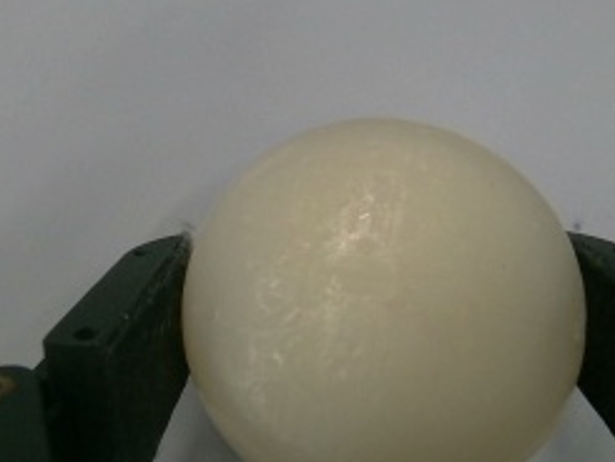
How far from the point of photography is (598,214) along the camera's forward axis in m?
0.124

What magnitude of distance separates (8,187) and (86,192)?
0.75 inches

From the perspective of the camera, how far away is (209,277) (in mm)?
80

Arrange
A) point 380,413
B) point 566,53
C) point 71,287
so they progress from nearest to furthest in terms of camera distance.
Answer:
point 380,413 → point 71,287 → point 566,53

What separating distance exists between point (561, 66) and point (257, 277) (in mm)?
108

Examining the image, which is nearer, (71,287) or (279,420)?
(279,420)

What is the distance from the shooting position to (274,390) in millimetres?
71

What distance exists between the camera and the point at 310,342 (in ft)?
0.234

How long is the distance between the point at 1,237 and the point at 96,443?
76 mm

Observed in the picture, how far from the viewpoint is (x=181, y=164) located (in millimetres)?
132

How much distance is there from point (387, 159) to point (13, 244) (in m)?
0.092

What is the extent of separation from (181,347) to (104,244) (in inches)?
1.88

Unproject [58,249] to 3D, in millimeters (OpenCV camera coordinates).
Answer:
(-56, 4, 124)

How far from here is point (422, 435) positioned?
0.224 ft

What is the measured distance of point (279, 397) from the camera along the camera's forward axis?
0.071 m

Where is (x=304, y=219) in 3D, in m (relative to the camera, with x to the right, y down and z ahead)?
(0.000, -0.002, 0.077)

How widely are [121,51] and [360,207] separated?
0.099 m

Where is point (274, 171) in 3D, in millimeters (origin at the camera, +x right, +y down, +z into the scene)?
(-5, -9, 85)

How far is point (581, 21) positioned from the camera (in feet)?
0.476

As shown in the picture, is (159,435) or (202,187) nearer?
(159,435)

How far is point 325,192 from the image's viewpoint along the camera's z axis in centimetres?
7.9

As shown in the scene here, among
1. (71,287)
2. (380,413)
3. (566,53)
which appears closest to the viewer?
(380,413)

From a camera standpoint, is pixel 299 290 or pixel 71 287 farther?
pixel 71 287
